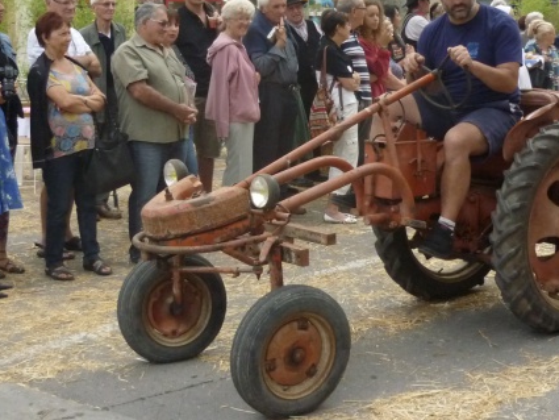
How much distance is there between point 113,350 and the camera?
6093 millimetres

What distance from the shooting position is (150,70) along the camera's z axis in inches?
308

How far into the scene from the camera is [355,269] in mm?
7956

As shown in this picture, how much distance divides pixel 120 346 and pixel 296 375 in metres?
1.45

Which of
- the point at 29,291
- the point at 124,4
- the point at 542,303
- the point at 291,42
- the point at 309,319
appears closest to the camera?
the point at 309,319

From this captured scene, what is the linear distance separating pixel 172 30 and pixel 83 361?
296 cm

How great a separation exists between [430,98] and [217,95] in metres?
2.96

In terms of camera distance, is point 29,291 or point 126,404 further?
point 29,291

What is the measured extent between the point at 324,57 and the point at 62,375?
471 cm

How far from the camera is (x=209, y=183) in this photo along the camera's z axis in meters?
9.32

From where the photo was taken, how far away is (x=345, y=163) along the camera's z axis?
5.78 m

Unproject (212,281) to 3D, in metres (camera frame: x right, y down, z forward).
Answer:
(-0.34, 0.36, 5.81)

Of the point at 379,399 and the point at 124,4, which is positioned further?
the point at 124,4

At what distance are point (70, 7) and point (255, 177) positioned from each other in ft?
11.1

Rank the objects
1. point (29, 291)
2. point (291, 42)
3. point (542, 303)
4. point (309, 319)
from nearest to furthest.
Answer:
point (309, 319) < point (542, 303) < point (29, 291) < point (291, 42)

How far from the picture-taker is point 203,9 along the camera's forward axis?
31.1 ft

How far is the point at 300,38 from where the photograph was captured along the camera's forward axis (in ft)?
33.6

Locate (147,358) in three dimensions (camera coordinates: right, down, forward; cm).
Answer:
(-65, 74, 572)

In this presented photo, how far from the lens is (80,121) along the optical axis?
7656 millimetres

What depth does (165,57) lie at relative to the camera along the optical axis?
8.02 metres

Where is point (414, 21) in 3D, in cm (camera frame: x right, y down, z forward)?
(138, -192, 1164)

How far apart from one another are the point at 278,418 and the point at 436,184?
1764 millimetres

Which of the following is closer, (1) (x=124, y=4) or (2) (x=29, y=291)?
(2) (x=29, y=291)
